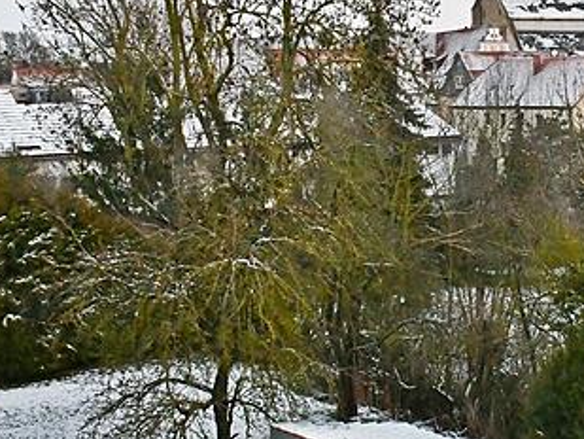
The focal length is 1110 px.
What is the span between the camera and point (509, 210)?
1785 centimetres

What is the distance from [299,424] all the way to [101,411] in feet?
7.76

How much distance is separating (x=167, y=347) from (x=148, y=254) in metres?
1.06

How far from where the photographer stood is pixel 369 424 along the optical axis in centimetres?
1287

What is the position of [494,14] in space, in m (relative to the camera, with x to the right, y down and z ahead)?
(14.07, -14.26, 76.25)

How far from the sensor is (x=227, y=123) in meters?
14.1

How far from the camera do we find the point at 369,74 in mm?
14656

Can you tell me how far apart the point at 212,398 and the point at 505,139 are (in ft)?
42.6

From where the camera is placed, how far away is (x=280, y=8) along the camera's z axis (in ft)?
46.7

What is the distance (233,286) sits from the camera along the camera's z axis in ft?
39.2

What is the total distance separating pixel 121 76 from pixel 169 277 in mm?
3150

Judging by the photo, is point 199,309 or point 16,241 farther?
point 16,241

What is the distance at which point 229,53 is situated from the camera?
566 inches

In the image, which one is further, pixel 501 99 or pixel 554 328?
pixel 501 99

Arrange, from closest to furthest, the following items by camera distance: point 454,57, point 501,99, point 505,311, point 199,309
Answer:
point 199,309 < point 505,311 < point 501,99 < point 454,57

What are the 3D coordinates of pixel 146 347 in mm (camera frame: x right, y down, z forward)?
(-1586, 1391, 12477)

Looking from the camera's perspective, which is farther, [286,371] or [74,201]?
[74,201]

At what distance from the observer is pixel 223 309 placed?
12181 millimetres

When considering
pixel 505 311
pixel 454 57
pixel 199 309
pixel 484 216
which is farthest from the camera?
pixel 454 57

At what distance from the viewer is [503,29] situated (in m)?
74.5

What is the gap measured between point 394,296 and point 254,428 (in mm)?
2514

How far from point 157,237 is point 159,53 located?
276 centimetres

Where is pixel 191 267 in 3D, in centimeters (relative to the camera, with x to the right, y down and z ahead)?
(-107, 51, 1211)
